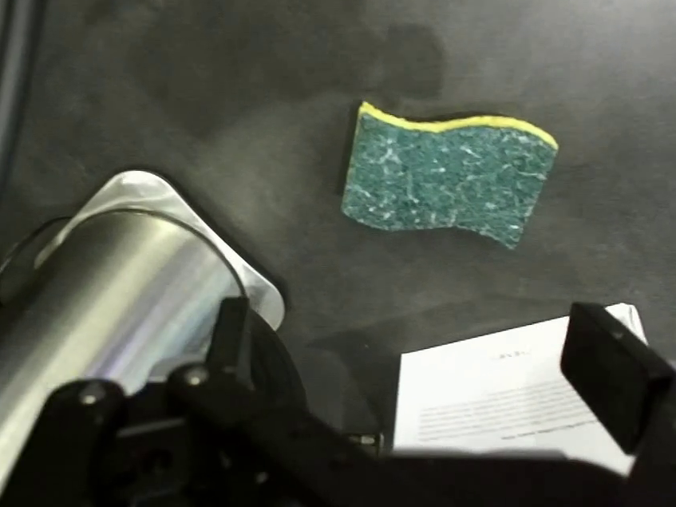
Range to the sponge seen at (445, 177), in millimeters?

The camera is 340 mm from the sponge seen at (445, 177).

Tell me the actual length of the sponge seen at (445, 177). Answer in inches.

About 4.4 in, I think.

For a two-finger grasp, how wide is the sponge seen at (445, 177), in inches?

2.6 in

